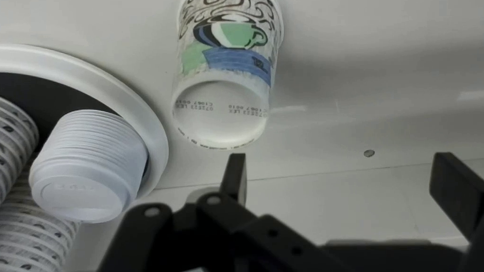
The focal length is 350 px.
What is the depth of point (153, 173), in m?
0.39
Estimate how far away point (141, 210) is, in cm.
10.7
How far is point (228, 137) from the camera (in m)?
0.22
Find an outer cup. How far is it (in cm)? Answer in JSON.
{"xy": [229, 14], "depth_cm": 23.6}
